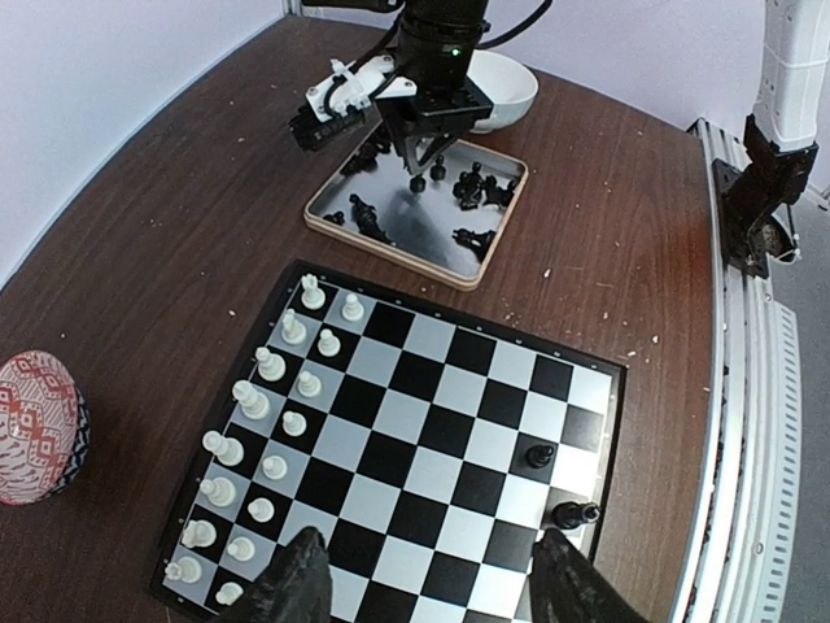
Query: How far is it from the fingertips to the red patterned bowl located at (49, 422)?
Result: 14.0 inches
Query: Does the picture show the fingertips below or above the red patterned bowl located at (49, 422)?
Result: below
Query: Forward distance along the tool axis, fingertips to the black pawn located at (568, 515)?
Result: 4.8 inches
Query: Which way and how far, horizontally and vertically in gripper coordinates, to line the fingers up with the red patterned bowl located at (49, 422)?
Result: left by 12.3 inches, then down by 3.7 inches
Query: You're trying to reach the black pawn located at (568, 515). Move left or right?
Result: right
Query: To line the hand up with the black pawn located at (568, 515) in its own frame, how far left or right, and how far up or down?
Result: right by 3.6 inches, then down by 5.2 inches
